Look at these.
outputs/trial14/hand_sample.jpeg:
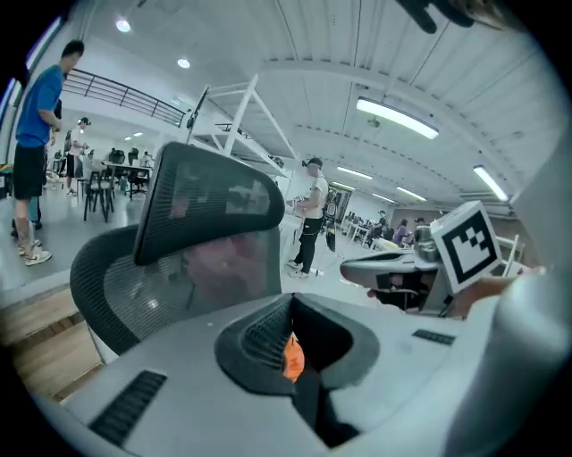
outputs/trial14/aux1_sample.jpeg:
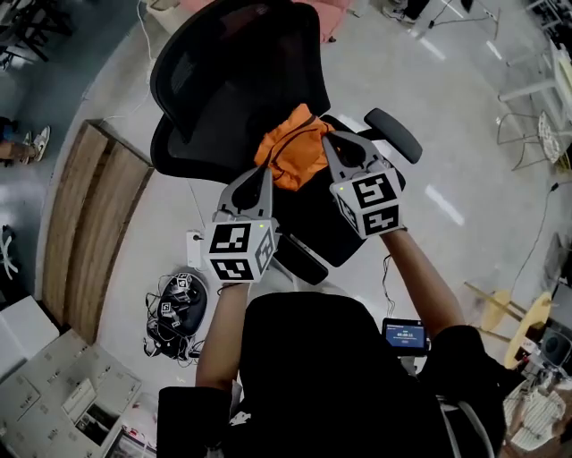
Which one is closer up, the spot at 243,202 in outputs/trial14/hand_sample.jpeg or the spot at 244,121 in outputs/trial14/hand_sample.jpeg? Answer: The spot at 243,202 in outputs/trial14/hand_sample.jpeg.
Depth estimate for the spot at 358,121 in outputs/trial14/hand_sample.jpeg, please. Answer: About 2.042 m.
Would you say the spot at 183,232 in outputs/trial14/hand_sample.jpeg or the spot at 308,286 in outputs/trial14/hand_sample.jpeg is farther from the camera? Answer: The spot at 308,286 in outputs/trial14/hand_sample.jpeg.
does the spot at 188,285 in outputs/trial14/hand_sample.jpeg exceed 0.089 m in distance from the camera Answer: Yes.
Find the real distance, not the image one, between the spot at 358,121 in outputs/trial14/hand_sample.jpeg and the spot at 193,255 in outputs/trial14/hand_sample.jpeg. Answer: About 3.202 m.
